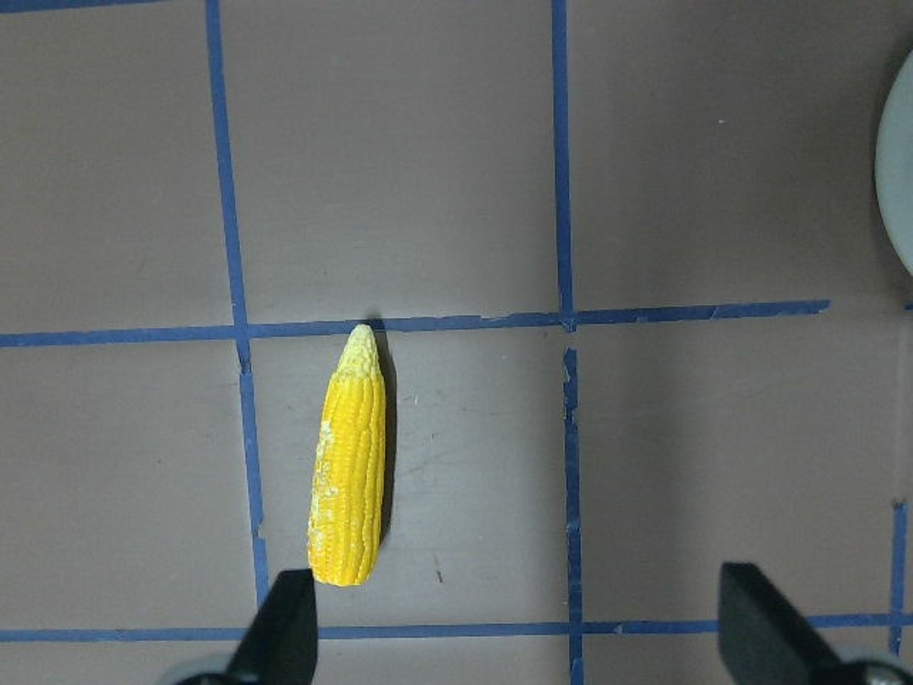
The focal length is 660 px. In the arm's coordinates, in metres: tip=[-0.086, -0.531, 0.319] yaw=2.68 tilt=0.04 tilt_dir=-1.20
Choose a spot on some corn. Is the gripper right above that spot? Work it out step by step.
Corn: at (347, 493)
Where the gripper would land: (495, 386)
Error right in the picture: about -0.103 m
Error up in the picture: about -0.066 m
Picture right, in the arm's axes = (cos(yaw), sin(yaw)) = (cos(2.68), sin(2.68)) = (-0.895, 0.445)
Picture up, in the arm's axes = (-sin(yaw), cos(yaw)) = (-0.445, -0.895)
Move = error right * picture right + error up * picture up = -0.103 * (-0.895, 0.445) + (-0.066) * (-0.445, -0.895) = (0.122, 0.013) m
Target = tip + move = (-0.086, -0.531) + (0.122, 0.013) = (0.036, -0.518) m
Length of the move = sqrt(0.122^2 + 0.013^2) = 0.123 m
Lined up (within 0.02 m)? 0.123 >= 0.02, so no
